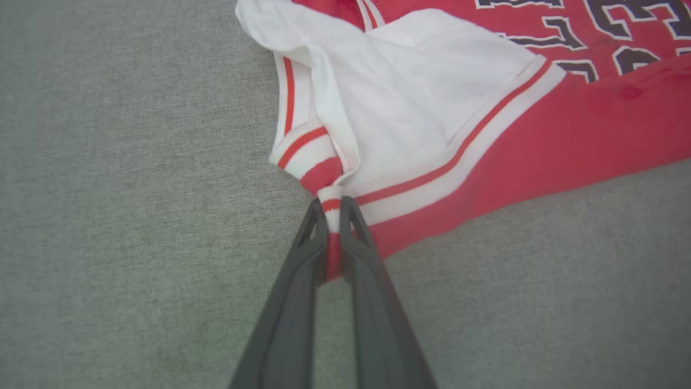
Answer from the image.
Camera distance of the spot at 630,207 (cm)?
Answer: approx. 13.8 centimetres
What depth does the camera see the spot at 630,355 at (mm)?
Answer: approx. 129 millimetres
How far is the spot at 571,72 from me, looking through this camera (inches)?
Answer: approx. 5.9 inches
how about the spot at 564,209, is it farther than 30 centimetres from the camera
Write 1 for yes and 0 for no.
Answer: 0
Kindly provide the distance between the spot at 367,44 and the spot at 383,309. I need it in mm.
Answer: approx. 121 millimetres
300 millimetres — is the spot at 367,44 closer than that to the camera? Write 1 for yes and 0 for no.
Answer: 1
